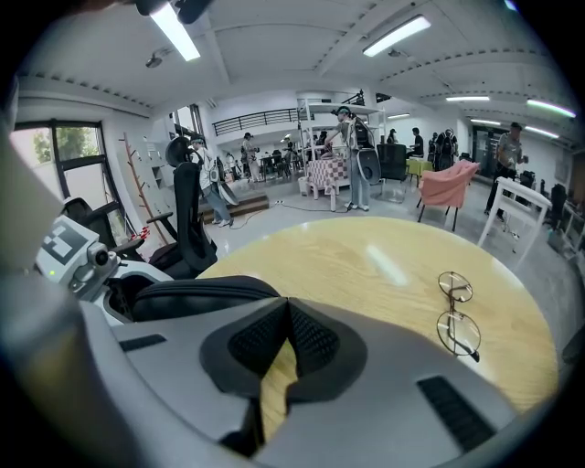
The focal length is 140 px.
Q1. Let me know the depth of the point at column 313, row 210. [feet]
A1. 7.5 feet

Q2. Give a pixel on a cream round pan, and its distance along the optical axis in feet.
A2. I can't answer that: there isn't a cream round pan in the photo.

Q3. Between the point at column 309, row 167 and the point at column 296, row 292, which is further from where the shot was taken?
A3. the point at column 309, row 167

